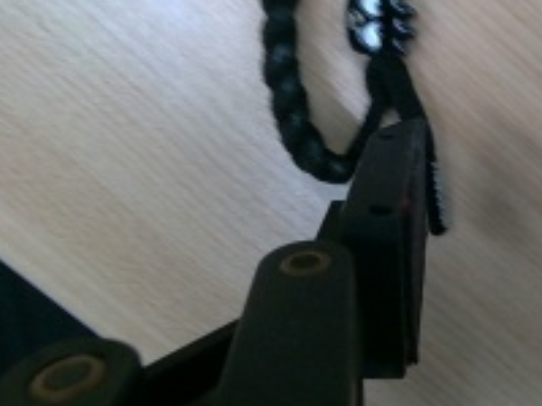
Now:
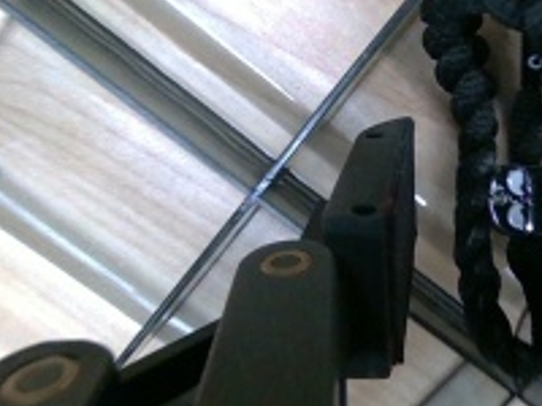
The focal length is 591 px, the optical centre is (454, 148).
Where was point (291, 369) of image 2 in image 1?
on the gripper
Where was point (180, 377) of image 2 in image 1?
on the gripper
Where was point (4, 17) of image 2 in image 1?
out of view
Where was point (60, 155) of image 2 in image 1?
out of view
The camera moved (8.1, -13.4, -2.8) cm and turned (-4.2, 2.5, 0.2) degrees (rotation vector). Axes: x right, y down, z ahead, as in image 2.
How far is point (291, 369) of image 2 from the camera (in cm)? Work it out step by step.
Match in image 1: it moves with the camera, so can't triangulate
Depth by eye ≈ 5.4 cm
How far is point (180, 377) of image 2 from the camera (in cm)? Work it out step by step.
Match in image 1: it moves with the camera, so can't triangulate
Depth by eye ≈ 6.5 cm
